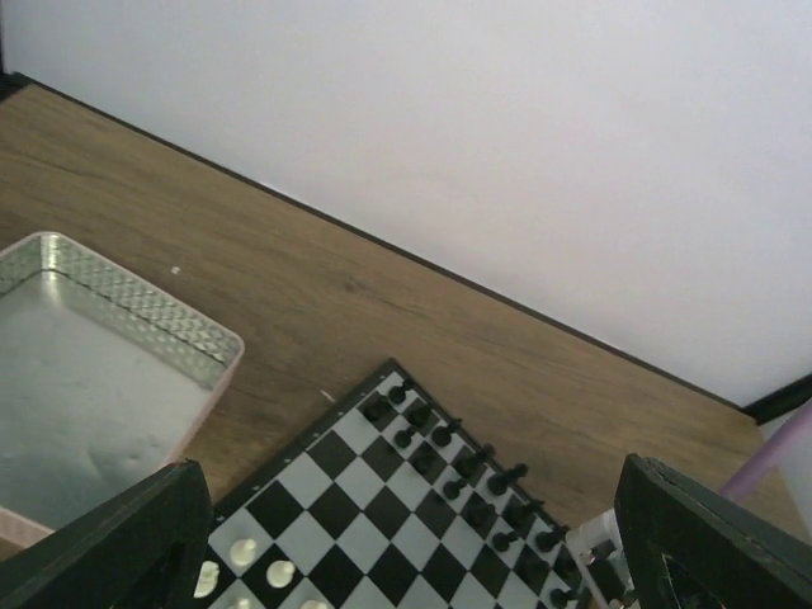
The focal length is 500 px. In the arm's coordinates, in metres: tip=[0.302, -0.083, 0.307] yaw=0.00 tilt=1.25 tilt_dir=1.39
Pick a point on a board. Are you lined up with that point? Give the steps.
Board: pixel (343, 506)
Going straight down, the gripper lands: below the image
Error right in the image ~ 0.089 m
Error up in the image ~ 0.115 m
Image right, in the arm's axes = (cos(yaw), sin(yaw)) = (cos(0.00), sin(0.00)) = (1.000, 0.000)
Image up, in the arm's axes = (-sin(yaw), cos(yaw)) = (0.000, 1.000)
Move = error right * image right + error up * image up = 0.089 * (1.000, 0.000) + 0.115 * (0.000, 1.000) = (0.089, 0.115) m
Goal = tip + move = (0.302, -0.083) + (0.089, 0.115) = (0.391, 0.032) m
Length of the move = sqrt(0.089**2 + 0.115**2) = 0.145 m
Lined up (within 0.02 m)? 0.145 >= 0.02, so no
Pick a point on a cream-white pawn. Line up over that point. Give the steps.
Cream-white pawn: pixel (281, 571)
Going straight down, the gripper lands: below the image
Error right in the image ~ 0.048 m
Error up in the image ~ 0.062 m
Image right, in the arm's axes = (cos(yaw), sin(yaw)) = (cos(0.00), sin(0.00)) = (1.000, 0.000)
Image up, in the arm's axes = (-sin(yaw), cos(yaw)) = (0.000, 1.000)
Move = error right * image right + error up * image up = 0.048 * (1.000, 0.000) + 0.062 * (0.000, 1.000) = (0.048, 0.062) m
Goal = tip + move = (0.302, -0.083) + (0.048, 0.062) = (0.350, -0.021) m
Length of the move = sqrt(0.048**2 + 0.062**2) = 0.078 m
Lined up to begin with (within 0.02 m)? 0.078 >= 0.02, so no
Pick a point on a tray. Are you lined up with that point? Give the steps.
Tray: pixel (114, 368)
Going straight down, the gripper lands: below the image
Error right in the image ~ -0.100 m
Error up in the image ~ 0.186 m
Image right, in the arm's axes = (cos(yaw), sin(yaw)) = (cos(0.00), sin(0.00)) = (1.000, 0.000)
Image up, in the arm's axes = (-sin(yaw), cos(yaw)) = (0.000, 1.000)
Move = error right * image right + error up * image up = -0.100 * (1.000, 0.000) + 0.186 * (0.000, 1.000) = (-0.100, 0.186) m
Goal = tip + move = (0.302, -0.083) + (-0.100, 0.186) = (0.202, 0.103) m
Length of the move = sqrt((-0.100)**2 + 0.186**2) = 0.211 m
Lined up (within 0.02 m)? 0.211 >= 0.02, so no
